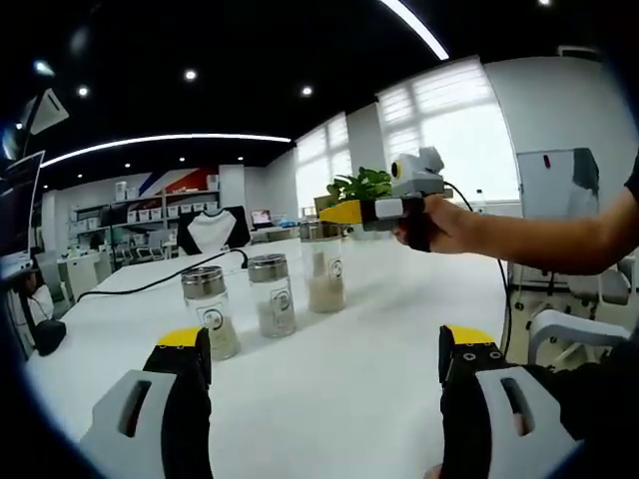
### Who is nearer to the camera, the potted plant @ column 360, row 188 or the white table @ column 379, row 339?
Should be the white table.

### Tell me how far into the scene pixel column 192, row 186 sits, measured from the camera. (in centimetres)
Pixel column 192, row 186 sits about 425.0 cm away.

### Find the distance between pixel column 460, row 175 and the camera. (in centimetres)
The camera is 188.0 cm from pixel column 460, row 175.

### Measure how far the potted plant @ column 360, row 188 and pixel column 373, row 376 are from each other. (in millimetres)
About 915 mm.

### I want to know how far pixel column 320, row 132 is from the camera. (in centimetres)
Roughly 360.4 cm.

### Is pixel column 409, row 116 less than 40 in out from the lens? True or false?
False.

